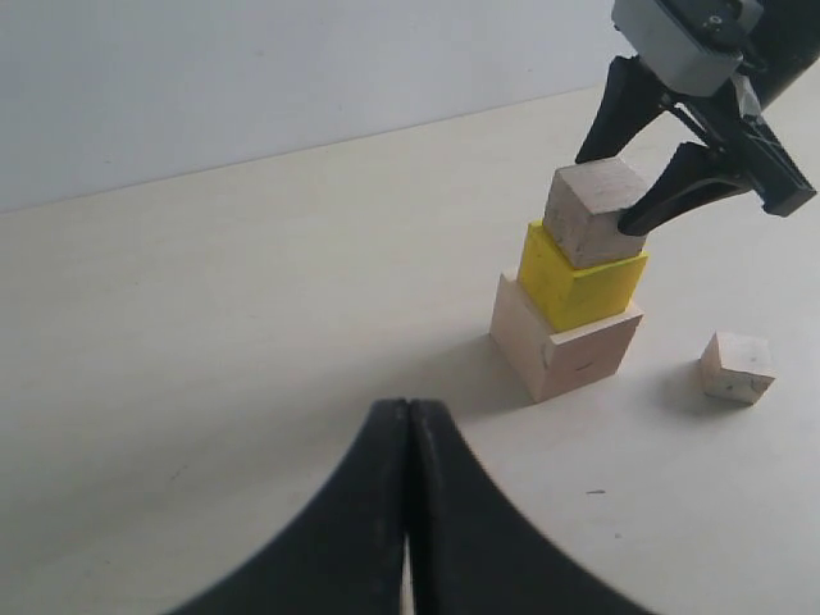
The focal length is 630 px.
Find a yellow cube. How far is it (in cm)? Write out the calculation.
Pixel: (573, 297)
Endpoints: (519, 267), (629, 299)
Apparent size = √((629 - 519)² + (299 - 267)²) = 115 px
Physical size ≈ 8.2 cm
Distance = focal length × physical size / apparent size = 630 × 8.2 / 115 = 44.9 cm
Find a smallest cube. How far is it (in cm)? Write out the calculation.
Pixel: (736, 361)
Endpoints: (731, 399), (744, 336)
Apparent size = √((744 - 731)² + (399 - 336)²) = 64 px
Physical size ≈ 5.1 cm
Distance = focal length × physical size / apparent size = 630 × 5.1 / 64 = 50.2 cm
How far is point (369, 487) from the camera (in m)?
0.084
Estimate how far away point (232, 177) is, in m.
0.698
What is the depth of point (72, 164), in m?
0.645
